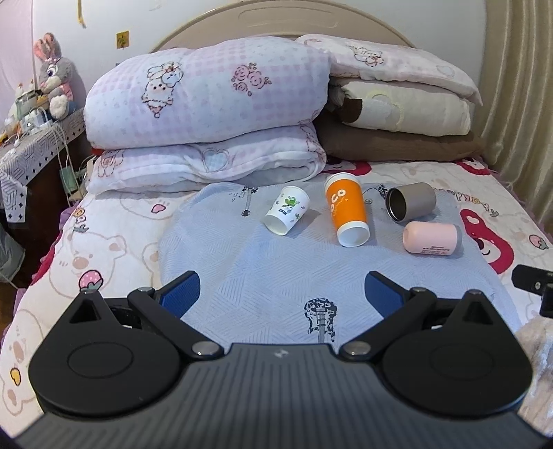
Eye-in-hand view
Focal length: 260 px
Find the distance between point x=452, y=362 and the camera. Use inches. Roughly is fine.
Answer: 2 inches
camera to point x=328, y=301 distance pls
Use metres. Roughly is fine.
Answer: 0.37 metres
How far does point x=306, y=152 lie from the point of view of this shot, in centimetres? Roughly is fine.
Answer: 60 centimetres
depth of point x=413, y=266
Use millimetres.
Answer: 412 millimetres
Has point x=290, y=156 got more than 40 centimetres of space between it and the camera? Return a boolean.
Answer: True
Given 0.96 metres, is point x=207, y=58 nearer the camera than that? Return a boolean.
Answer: True
